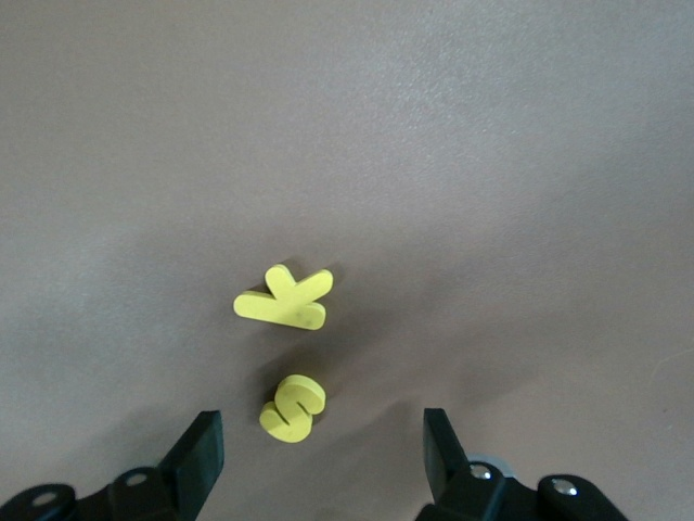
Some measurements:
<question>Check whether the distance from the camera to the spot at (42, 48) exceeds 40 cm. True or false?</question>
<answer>False.</answer>
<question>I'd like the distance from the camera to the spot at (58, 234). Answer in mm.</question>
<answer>Roughly 154 mm.</answer>
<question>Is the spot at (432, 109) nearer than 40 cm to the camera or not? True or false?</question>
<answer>True.</answer>
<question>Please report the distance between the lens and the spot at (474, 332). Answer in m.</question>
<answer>Roughly 0.166 m.</answer>
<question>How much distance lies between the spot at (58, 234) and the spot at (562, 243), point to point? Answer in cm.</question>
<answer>Roughly 19.0 cm.</answer>
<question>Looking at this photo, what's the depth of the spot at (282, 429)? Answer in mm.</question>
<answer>Roughly 162 mm.</answer>
